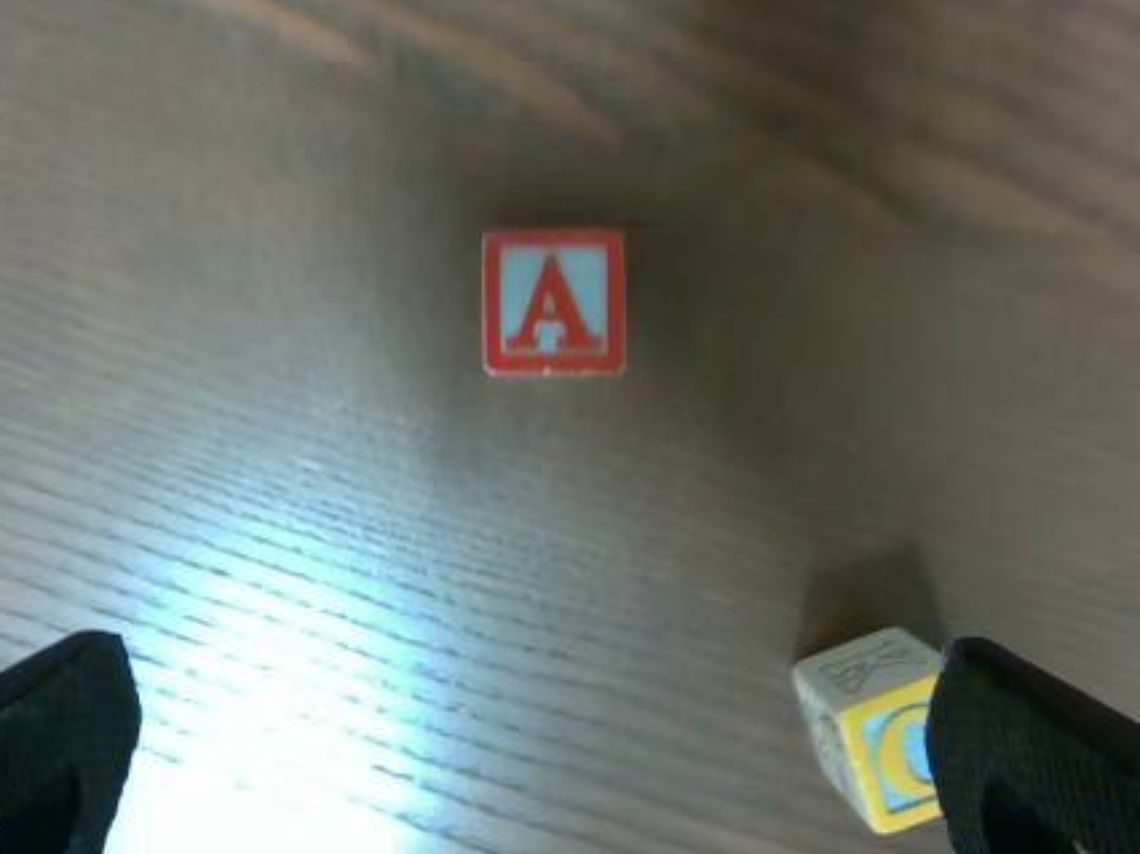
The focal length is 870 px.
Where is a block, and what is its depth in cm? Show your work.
Position in the image: (552, 269)
Opposite edges: (555, 231), (555, 373)
Size in pixels = 373 - 231 = 142 px
Real size ≈ 3.0 cm
Depth = focal length × real size / size in pixels = 870 × 3.0 / 142 = 18.4 cm
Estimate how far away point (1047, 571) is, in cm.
22.1
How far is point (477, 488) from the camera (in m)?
0.213
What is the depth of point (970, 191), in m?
0.219
